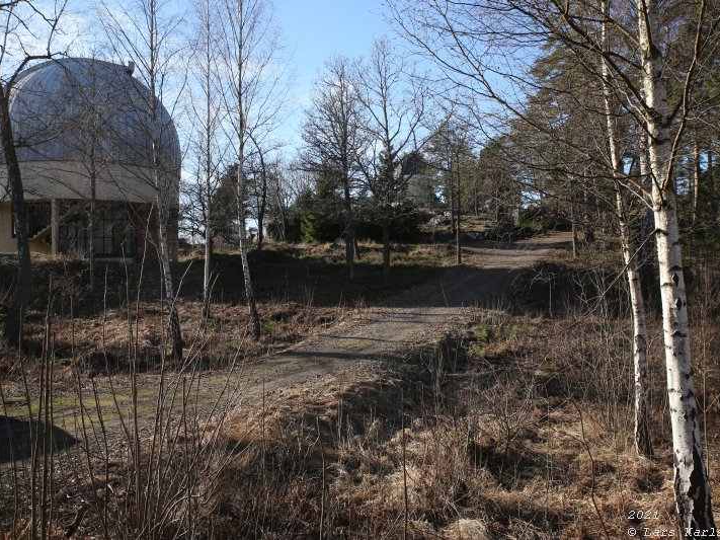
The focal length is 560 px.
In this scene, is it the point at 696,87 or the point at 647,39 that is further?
the point at 696,87

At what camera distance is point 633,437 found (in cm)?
694

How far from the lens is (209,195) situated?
49.4 ft

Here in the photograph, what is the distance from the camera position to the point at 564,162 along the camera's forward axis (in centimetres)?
469

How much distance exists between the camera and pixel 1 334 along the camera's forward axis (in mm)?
14447

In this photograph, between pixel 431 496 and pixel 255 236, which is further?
pixel 255 236

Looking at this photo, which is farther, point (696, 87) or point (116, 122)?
point (116, 122)

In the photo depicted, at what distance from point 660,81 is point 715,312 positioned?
1343 centimetres

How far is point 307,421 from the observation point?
7.89 meters

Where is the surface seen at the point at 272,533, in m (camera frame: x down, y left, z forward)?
(2.14, 0.71, 4.57)

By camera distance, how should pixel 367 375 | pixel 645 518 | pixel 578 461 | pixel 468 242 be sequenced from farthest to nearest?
1. pixel 468 242
2. pixel 367 375
3. pixel 578 461
4. pixel 645 518

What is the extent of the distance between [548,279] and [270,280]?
1673 centimetres

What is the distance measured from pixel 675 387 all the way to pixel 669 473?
3.27 metres

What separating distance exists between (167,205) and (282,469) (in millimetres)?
8800

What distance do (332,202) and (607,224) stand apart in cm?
1620

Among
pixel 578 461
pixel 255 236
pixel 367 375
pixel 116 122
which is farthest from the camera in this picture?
pixel 255 236

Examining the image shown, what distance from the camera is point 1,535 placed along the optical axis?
105 inches

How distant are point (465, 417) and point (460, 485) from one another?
96cm

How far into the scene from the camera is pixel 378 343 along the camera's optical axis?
13732 millimetres

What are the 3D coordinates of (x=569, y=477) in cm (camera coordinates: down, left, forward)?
(232, -234, 629)

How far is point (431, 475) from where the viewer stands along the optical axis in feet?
18.9

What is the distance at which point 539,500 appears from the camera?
5.67m

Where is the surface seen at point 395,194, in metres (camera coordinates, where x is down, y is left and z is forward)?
(-2.87, -1.34, 21.26)
